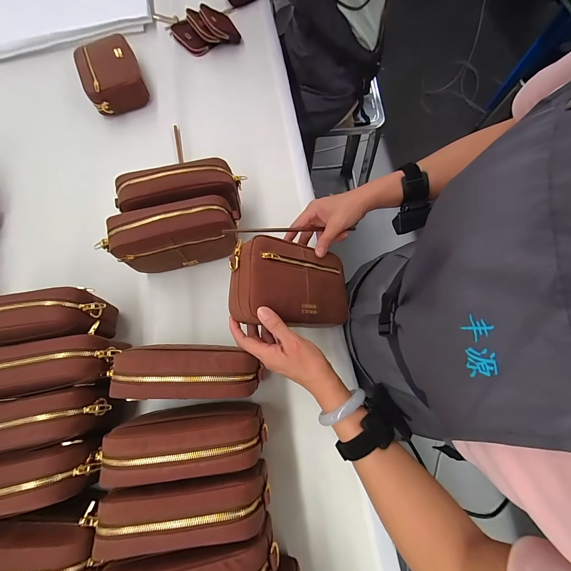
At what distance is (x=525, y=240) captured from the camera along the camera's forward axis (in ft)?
0.534

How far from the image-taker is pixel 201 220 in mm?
401

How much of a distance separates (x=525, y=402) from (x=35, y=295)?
20.91 inches

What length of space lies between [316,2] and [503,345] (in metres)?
0.823

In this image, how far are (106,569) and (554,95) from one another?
0.604 metres

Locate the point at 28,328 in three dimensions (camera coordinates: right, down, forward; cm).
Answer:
(-35.3, 5.9, 36.5)

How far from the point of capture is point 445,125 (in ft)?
5.478

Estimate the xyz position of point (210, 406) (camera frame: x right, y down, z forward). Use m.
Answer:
(-0.103, 0.166, 0.363)

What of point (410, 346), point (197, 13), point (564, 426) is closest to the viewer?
point (564, 426)

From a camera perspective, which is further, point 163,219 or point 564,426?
point 163,219

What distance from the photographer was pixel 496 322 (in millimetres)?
162

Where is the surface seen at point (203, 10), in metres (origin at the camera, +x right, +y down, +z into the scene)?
(-0.212, -0.711, 0.686)

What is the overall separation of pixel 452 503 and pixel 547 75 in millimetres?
430

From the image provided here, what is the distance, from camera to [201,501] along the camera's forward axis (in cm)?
29.9

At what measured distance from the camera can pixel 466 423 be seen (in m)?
0.167

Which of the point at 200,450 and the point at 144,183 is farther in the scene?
the point at 144,183

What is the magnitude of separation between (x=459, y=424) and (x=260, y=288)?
24.6 cm

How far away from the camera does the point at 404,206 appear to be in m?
0.423

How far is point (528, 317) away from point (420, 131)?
2012mm

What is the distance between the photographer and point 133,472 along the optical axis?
30.6cm

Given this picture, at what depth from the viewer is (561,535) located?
142mm

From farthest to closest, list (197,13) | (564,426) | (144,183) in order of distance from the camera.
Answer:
(197,13)
(144,183)
(564,426)

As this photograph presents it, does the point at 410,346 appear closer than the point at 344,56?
Yes
